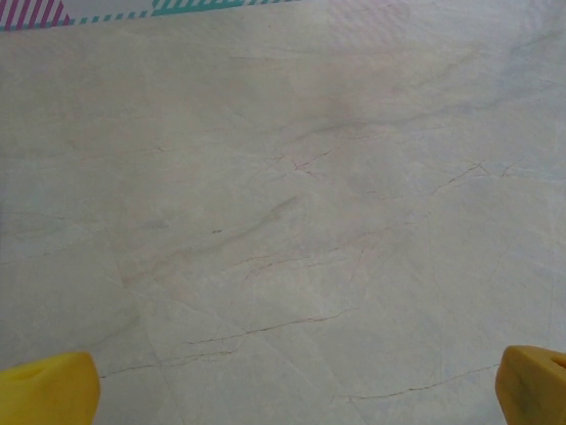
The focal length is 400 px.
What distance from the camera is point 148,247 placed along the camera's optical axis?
20.1cm

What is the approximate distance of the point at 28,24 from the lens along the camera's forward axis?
1.370 feet

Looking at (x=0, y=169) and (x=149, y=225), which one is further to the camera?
(x=0, y=169)

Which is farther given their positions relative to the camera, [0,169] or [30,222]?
[0,169]

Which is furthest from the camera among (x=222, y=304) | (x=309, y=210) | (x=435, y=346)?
(x=309, y=210)

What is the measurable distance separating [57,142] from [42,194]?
0.05m

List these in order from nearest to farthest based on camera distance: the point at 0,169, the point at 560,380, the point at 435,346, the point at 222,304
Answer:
the point at 560,380
the point at 435,346
the point at 222,304
the point at 0,169

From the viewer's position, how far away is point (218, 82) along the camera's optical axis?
293 millimetres

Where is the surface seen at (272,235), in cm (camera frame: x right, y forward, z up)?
(-0.5, 20.0, -1.1)

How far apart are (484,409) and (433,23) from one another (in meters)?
0.29

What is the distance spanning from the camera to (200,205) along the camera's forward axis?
21.6 centimetres

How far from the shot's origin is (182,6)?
1.345 feet

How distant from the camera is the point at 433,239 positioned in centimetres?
19.0

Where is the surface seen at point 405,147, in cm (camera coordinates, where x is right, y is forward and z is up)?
(7.1, 23.2, 3.7)

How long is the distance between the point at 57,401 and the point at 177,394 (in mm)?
80

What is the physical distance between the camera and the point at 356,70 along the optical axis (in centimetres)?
28.9

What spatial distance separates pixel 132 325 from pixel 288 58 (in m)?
0.22

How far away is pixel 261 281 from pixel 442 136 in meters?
0.14

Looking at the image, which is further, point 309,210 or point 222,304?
point 309,210

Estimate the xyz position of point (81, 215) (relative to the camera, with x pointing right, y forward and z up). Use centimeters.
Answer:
(-11.0, 22.0, -0.2)

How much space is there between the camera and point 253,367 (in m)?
0.16

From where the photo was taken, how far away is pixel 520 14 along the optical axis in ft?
1.05

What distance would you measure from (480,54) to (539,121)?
0.260 ft
